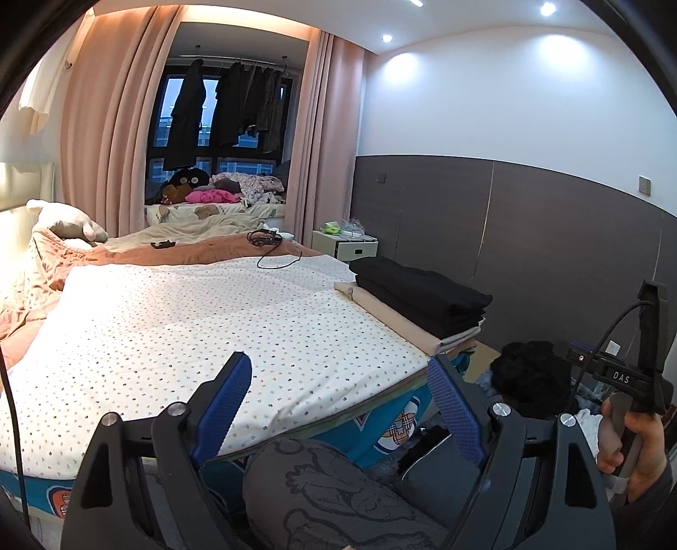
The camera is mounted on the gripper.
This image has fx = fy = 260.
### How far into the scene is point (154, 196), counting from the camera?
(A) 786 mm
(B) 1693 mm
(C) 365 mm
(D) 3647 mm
(B) 1693 mm

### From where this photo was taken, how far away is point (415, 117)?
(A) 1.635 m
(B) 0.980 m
(A) 1.635 m

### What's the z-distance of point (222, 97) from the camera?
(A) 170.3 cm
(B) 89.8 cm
(A) 170.3 cm

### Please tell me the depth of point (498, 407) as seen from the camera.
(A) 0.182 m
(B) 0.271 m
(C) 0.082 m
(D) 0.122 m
(C) 0.082 m

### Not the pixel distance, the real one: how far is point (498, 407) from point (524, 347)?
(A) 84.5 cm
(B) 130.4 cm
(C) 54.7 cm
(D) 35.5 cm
(B) 130.4 cm

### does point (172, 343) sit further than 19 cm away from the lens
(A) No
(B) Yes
(B) Yes

